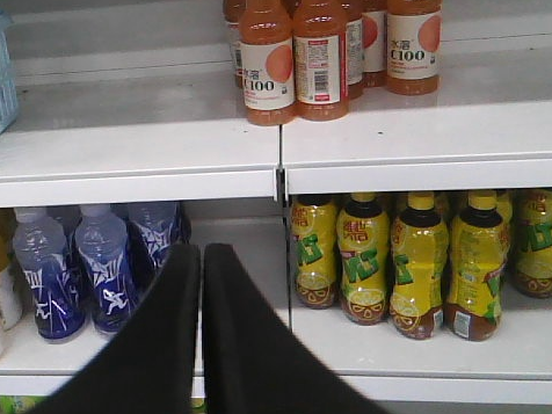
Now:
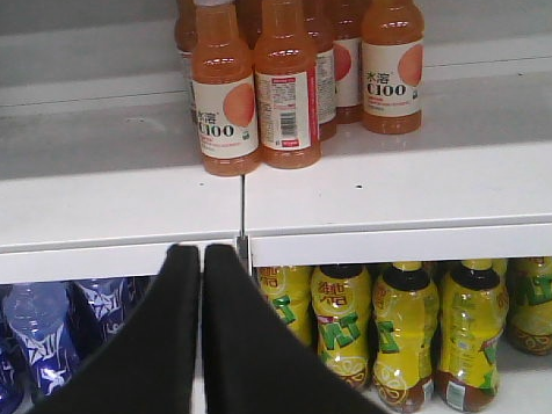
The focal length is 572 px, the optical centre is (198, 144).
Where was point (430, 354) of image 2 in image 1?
[440, 286]
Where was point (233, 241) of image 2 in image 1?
[272, 172]
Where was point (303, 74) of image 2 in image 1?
[335, 38]
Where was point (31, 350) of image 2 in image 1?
[96, 273]
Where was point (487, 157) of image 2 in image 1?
[493, 112]
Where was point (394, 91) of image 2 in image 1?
[414, 56]
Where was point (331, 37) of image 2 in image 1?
[360, 9]
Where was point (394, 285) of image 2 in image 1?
[409, 223]
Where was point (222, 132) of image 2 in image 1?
[264, 87]
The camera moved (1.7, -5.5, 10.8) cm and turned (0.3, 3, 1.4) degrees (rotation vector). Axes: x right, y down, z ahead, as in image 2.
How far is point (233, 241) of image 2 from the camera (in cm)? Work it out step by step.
Match in image 1: (272, 172)
Lens distortion: small
Without the rotation = (272, 172) rotated by (-0.3, -3, -1.4) degrees = (242, 173)
Shift in y = 173 - 241 = -68 px
Pixels from centre = 173 - 144 = 29 px
Depth = (focal length * move down - pixels from centre * move ahead) / shift = (572 * (-5.5) - 29 * 10.8) / (-68) = (-3146 - 313.2) / (-68) = -3459.2 / (-68) = 50.9 cm
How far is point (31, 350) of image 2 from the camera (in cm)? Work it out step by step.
Match in image 1: (96, 273)
Lens distortion: small
Without the rotation = (96, 273) rotated by (-0.3, -3, -1.4) degrees = (68, 280)
Shift in y = 280 - 350 = -70 px
Pixels from centre = 280 - 144 = 136 px
Depth = (focal length * move down - pixels from centre * move ahead) / shift = (572 * (-5.5) - 136 * 10.8) / (-70) = (-3146 - 1468.8) / (-70) = -4614.8 / (-70) = 65.9 cm
